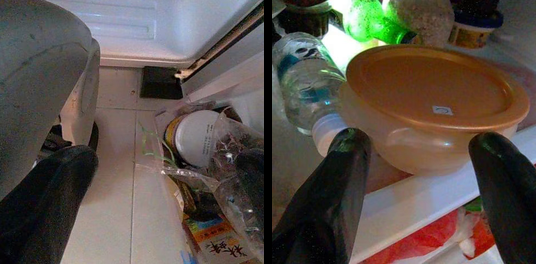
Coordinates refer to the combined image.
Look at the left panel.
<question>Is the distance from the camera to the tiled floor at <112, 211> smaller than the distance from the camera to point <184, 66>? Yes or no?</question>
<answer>no</answer>
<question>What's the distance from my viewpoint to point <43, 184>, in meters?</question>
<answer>0.067 m</answer>
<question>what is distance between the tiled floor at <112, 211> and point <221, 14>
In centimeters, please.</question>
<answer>47.0 cm</answer>
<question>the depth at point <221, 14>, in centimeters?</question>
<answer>26.4 cm</answer>
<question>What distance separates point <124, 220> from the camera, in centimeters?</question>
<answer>56.1 cm</answer>
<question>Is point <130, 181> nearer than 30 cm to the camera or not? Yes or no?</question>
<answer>no</answer>
